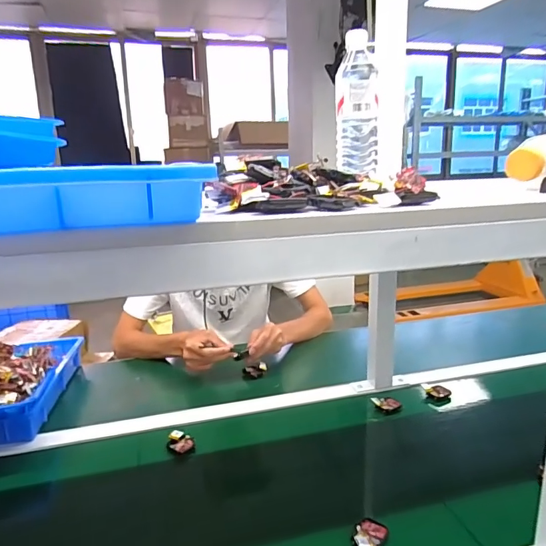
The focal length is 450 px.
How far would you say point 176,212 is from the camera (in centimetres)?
33.5

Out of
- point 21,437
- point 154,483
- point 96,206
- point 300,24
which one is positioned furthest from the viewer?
point 300,24

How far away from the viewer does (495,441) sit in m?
0.943

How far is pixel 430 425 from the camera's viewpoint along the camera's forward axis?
3.047ft

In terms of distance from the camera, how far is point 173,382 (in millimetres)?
1021

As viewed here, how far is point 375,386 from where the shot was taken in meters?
0.894

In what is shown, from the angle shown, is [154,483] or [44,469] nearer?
[44,469]

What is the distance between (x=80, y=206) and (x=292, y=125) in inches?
103.68

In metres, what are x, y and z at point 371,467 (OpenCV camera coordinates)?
(0.214, 0.421, 0.966)

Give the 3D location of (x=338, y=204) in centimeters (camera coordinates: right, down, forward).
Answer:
(5.7, -6.0, 39.1)

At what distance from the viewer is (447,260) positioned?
416 mm

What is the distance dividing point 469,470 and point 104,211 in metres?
0.979

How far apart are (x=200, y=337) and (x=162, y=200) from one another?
0.659 m

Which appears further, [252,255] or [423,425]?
[423,425]

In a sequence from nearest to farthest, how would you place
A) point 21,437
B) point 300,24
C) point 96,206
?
point 96,206
point 21,437
point 300,24

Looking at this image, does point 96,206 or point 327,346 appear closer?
point 96,206

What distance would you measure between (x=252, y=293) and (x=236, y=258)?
2.707ft

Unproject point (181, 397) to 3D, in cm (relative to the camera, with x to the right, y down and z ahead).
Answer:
(-20.1, 27.3, 98.0)

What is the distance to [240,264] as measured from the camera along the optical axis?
0.389 meters

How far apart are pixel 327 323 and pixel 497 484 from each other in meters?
0.516

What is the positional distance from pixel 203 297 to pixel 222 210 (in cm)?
78.5

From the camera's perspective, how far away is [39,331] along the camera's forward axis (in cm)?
238.6

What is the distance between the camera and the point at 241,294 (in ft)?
3.935
